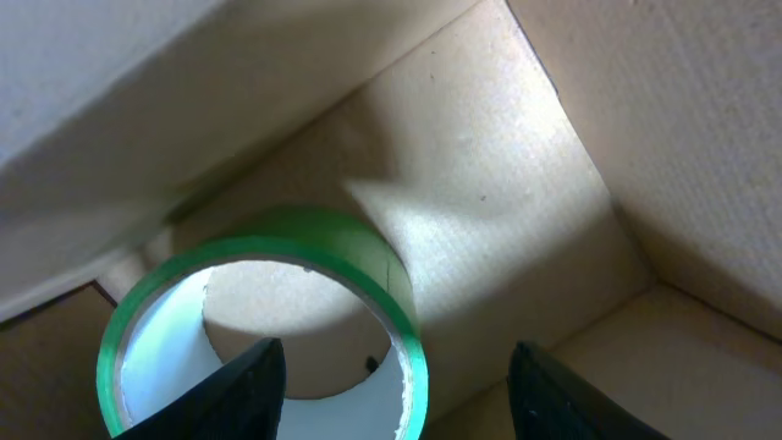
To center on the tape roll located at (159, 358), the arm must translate left.
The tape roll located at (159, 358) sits 11.9 cm from the camera.
